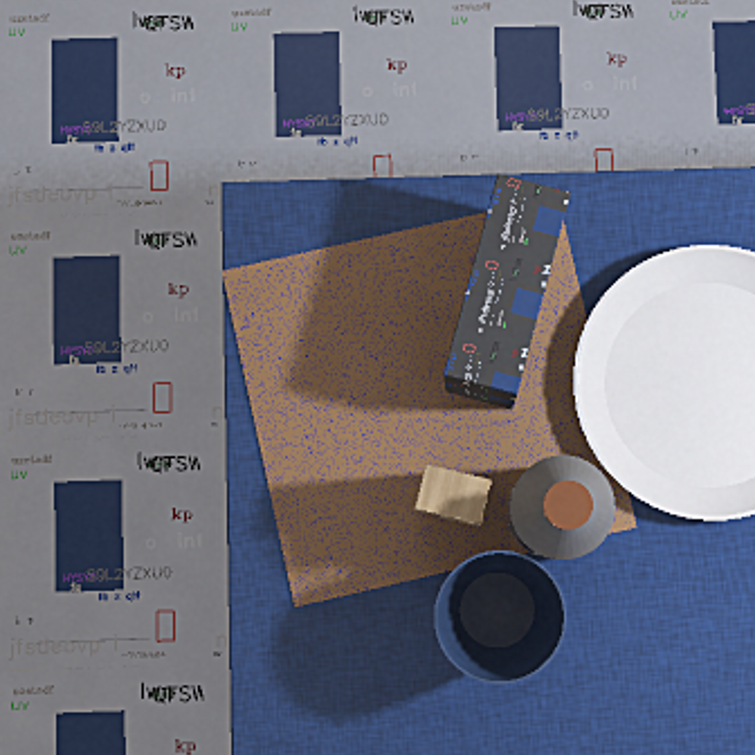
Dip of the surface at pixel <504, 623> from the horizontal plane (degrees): 0
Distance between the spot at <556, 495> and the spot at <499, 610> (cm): 18.4
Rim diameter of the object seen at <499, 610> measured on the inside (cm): 8.2
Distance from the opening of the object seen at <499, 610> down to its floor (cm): 10.4
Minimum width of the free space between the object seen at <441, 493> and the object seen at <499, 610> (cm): 1.8
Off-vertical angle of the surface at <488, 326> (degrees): 90
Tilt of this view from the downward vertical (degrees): 8
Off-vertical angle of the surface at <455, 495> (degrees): 90
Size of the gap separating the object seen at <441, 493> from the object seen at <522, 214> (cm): 5.9
